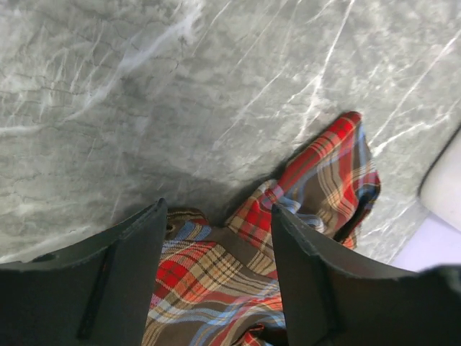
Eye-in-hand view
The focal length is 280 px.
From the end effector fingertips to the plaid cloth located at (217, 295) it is 8.9 centimeters.
